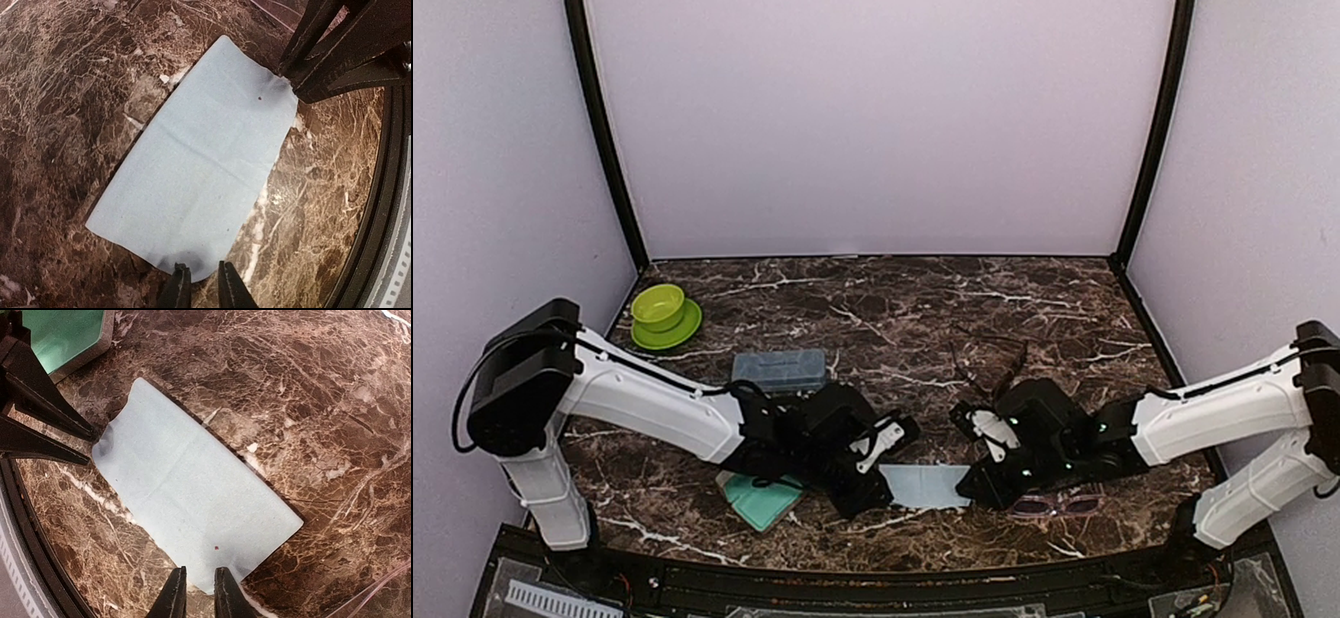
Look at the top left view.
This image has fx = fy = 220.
How far off is the cloth located at (199, 160) from the hand's fingertips? Around 5.6 cm, I'd say.
